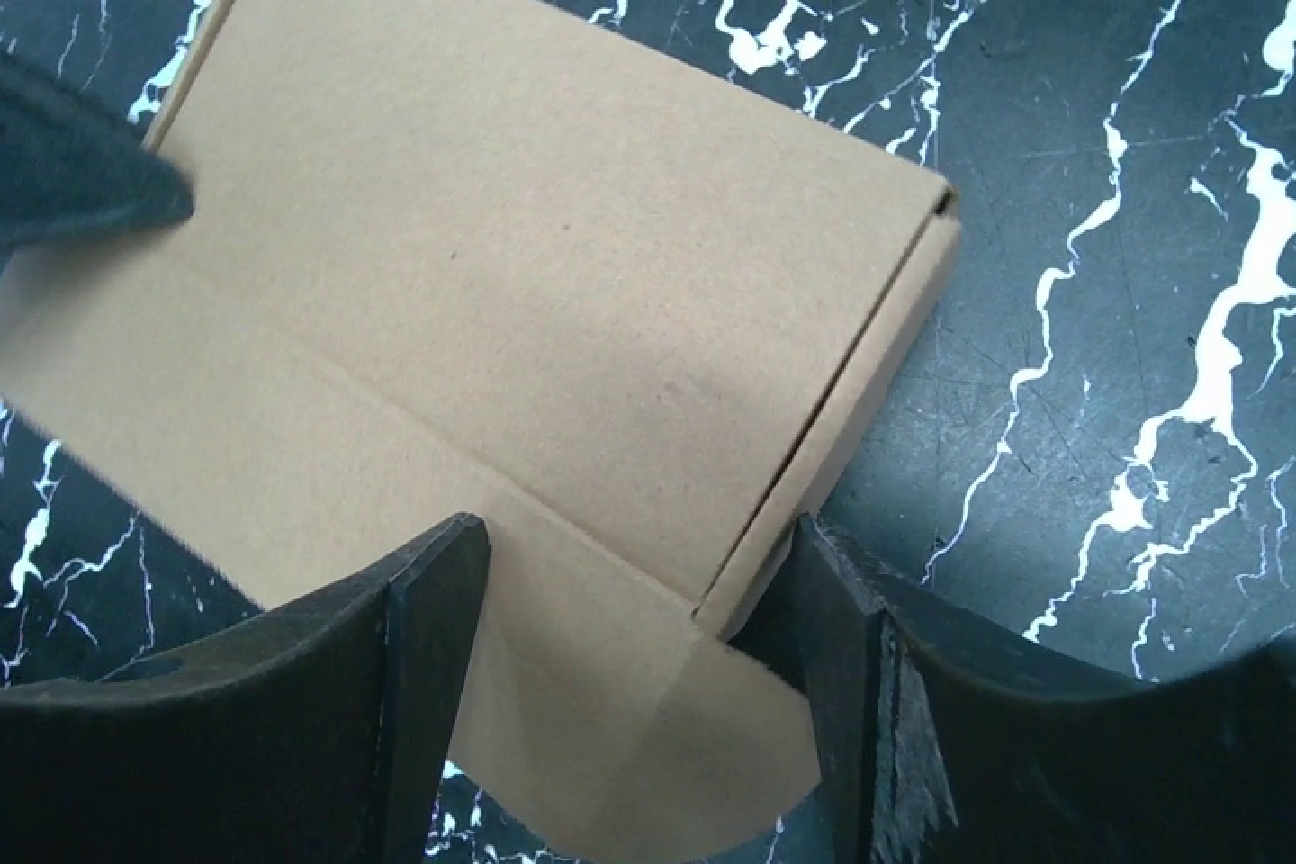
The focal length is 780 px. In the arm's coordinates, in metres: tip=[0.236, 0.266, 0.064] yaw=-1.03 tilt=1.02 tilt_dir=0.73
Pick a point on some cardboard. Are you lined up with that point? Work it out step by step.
Cardboard: pixel (537, 292)
Where the gripper would land if lowered vertically: (633, 532)
Gap right in the picture ≈ -0.018 m
Gap up in the picture ≈ 0.048 m
Picture right, in the arm's axes = (cos(yaw), sin(yaw)) = (cos(-1.03), sin(-1.03)) = (0.515, -0.857)
Picture up, in the arm's axes = (-sin(yaw), cos(yaw)) = (0.857, 0.515)
Move = gap right × picture right + gap up × picture up = -0.018 × (0.515, -0.857) + 0.048 × (0.857, 0.515) = (0.032, 0.040) m
Goal = tip + move = (0.236, 0.266) + (0.032, 0.040) = (0.268, 0.306) m
Length of the move = √(0.032² + 0.040²) = 0.051 m
Lined up (within 0.02 m)? 0.051 ≥ 0.02, so no
